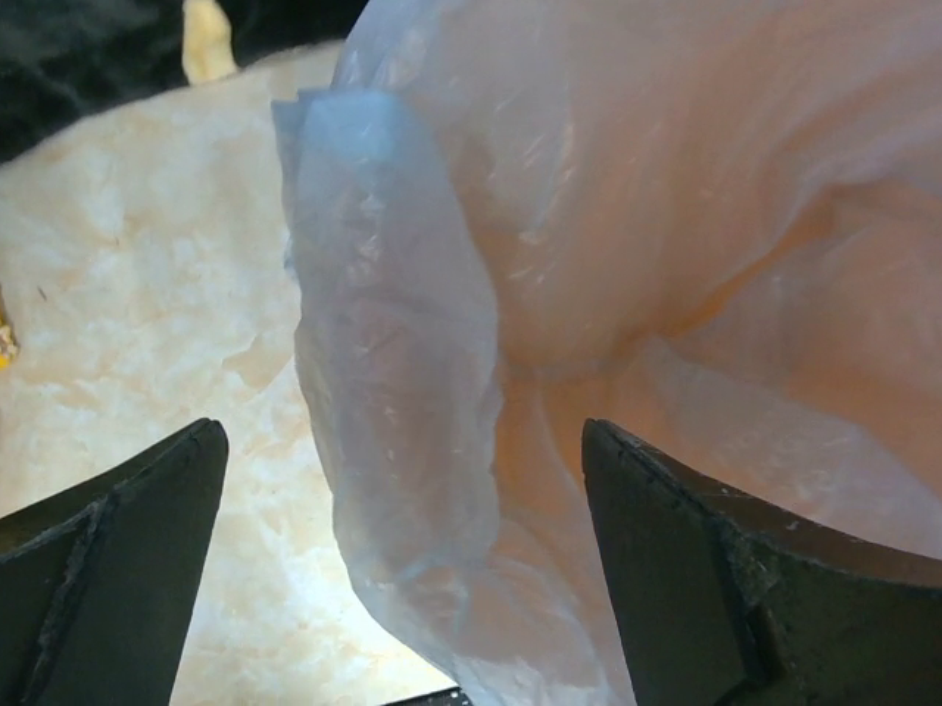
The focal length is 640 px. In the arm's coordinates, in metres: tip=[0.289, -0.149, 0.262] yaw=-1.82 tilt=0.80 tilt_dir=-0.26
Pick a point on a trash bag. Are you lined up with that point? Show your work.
Trash bag: at (649, 206)
Where the gripper would land if it went straight down: (400, 358)
Gap right in the picture ≈ 0.113 m
Gap up in the picture ≈ 0.076 m
Picture right, in the arm's axes = (cos(yaw), sin(yaw)) = (cos(-1.82), sin(-1.82)) = (-0.247, -0.969)
Picture up, in the arm's axes = (-sin(yaw), cos(yaw)) = (0.969, -0.247)
Move = gap right × picture right + gap up × picture up = 0.113 × (-0.247, -0.969) + 0.076 × (0.969, -0.247) = (0.046, -0.128) m
Goal = tip + move = (0.289, -0.149) + (0.046, -0.128) = (0.335, -0.277) m
Distance to move = √(0.046² + (-0.128)²) = 0.136 m
Lined up (within 0.02 m)? 0.136 ≥ 0.02, so no
